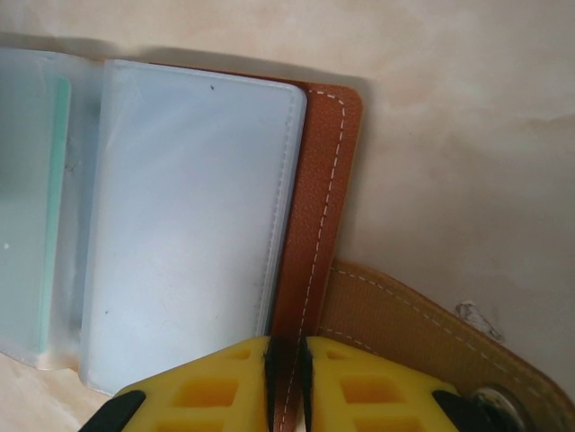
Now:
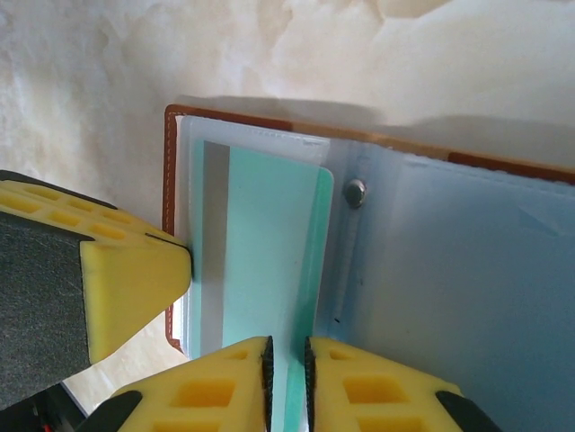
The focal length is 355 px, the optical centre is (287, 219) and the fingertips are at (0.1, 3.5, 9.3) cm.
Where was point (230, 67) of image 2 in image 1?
[13, 7]
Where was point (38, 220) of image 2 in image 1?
out of view
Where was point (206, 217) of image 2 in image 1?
out of view
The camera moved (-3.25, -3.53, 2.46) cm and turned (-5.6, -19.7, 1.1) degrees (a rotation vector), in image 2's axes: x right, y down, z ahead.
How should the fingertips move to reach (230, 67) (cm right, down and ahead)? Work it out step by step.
In image 1: (13, 7)
Lens distortion: small
Corrected for the turn = (13, 7) rotated by (5.6, 19.7, -1.1) degrees = (159, 4)
Parallax in x = 159 - 230 = -71 px
Pixels from centre = 159 - 287 = -128 px
Depth = (focal length * move right - pixels from centre * move ahead) / parallax = (355 * (-3.25) - (-128) * 2.46) / (-71) = (-1153.75 - (-314.88)) / (-71) = -838.87 / (-71) = 11.8 cm
Right of the camera = (x - centre x) * depth / focal length = (230 - 287) * 11.8 / 355 = -1.9 cm
Down from the camera = (y - centre y) * depth / focal length = (67 - 219) * 11.8 / 355 = -5.1 cm
Offset = (right, down, depth) - fingertips = (-1.9, -5.1, 11.8) - (0.1, 3.5, 9.3) = (-2.0, -8.6, 2.5) cm
Between the fingers? no
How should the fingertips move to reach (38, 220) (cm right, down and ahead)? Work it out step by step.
In image 1: out of view, so can't triangulate
Estimated depth ≈ 9.2 cm
Right of the camera = (x - centre x) * depth / focal length = (38 - 287) * 9.2 / 355 = -6.5 cm
Down from the camera = (y - centre y) * depth / focal length = (220 - 219) * 9.2 / 355 = 0.0 cm
Offset = (right, down, depth) - fingertips = (-6.5, 0.0, 9.2) - (0.1, 3.5, 9.3) = (-6.6, -3.5, -0.1) cm
Between the fingers? no
